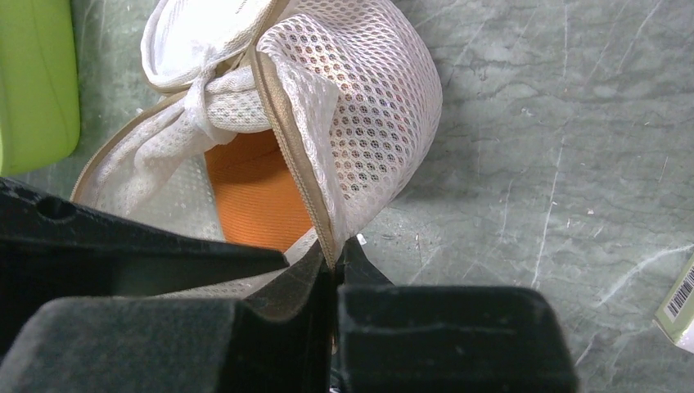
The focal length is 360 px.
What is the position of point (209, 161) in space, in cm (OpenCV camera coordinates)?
(-8.1, -1.9, 19.9)

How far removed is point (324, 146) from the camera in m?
0.112

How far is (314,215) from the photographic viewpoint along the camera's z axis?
10.9 cm

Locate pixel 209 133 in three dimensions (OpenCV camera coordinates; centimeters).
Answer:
(-6.3, -2.7, 15.4)

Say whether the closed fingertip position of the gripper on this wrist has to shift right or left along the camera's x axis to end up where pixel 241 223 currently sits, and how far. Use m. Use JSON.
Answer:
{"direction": "left", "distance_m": 0.055}

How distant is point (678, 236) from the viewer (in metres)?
0.179

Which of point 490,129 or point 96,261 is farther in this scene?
point 490,129

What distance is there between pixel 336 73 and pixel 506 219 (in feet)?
0.471

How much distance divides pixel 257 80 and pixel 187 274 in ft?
0.249

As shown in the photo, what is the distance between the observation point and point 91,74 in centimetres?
37.2

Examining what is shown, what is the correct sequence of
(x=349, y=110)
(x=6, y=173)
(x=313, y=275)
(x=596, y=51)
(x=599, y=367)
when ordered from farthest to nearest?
(x=6, y=173), (x=599, y=367), (x=596, y=51), (x=349, y=110), (x=313, y=275)

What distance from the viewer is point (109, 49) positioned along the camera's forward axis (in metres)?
0.351

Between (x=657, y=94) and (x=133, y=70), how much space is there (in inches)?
15.98

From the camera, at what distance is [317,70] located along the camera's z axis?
0.127m

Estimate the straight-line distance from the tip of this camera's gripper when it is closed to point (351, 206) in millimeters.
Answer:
30

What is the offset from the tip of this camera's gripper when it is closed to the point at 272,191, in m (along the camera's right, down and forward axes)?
(-0.038, -0.021, 0.042)

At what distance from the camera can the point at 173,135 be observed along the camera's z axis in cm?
15.7

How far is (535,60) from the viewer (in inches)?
7.56

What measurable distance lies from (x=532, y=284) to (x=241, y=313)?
0.219 m

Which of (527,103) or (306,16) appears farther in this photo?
(527,103)

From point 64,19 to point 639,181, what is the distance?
502mm

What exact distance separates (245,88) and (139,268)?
0.077 m

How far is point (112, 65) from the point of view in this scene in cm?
35.4

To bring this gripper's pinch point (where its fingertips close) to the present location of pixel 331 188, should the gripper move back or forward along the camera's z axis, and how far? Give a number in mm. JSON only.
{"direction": "back", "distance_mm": 39}

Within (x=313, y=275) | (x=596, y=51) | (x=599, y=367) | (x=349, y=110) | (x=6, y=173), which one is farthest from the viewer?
(x=6, y=173)

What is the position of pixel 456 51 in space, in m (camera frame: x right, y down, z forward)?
(0.061, -0.084, 0.209)
